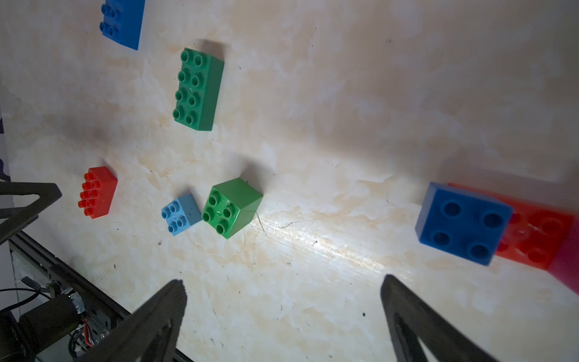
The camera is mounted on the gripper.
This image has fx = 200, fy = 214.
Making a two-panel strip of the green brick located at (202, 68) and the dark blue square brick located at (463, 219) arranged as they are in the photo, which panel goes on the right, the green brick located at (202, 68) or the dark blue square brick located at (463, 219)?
the dark blue square brick
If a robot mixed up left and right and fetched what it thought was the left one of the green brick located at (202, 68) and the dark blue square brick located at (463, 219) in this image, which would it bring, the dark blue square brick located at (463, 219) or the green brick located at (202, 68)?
the dark blue square brick
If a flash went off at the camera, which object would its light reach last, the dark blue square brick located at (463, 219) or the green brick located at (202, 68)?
the green brick
